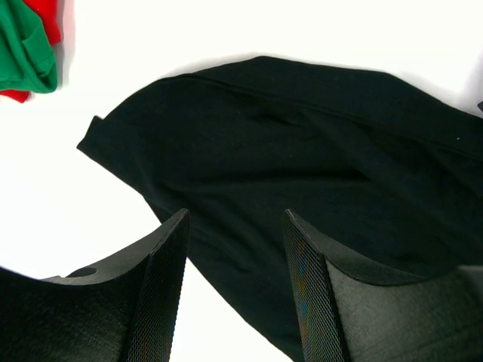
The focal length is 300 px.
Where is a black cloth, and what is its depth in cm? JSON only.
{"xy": [240, 142], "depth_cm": 29.8}
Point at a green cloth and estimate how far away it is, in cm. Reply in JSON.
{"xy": [27, 56], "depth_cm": 25.2}
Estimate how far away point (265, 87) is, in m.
0.271
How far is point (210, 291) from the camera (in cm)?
34.3
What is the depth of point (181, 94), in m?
0.285
